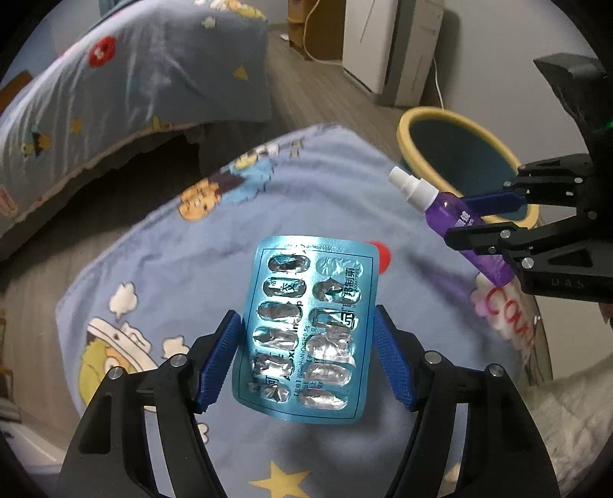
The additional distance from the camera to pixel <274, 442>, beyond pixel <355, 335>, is 4.4 cm.
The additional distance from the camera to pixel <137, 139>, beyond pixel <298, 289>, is 28.6 cm.
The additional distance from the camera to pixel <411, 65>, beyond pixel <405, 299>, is 40.9 cm.
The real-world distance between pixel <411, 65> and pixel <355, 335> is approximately 97.8 cm.
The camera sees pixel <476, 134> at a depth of 31.3 cm.
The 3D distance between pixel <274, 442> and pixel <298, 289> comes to 14.6 cm.
